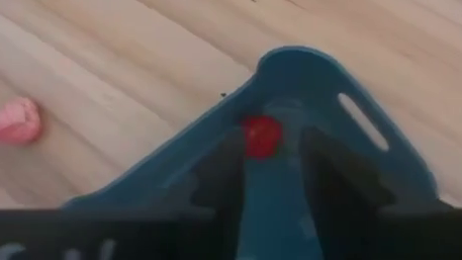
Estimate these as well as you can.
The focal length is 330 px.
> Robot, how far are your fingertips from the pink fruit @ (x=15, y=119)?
About 17.8 cm.
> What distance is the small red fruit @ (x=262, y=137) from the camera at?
About 17.9 cm.
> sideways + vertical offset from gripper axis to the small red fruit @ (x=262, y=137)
0.2 cm to the left / 3.5 cm down.
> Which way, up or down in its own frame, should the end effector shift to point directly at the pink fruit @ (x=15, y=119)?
Down.
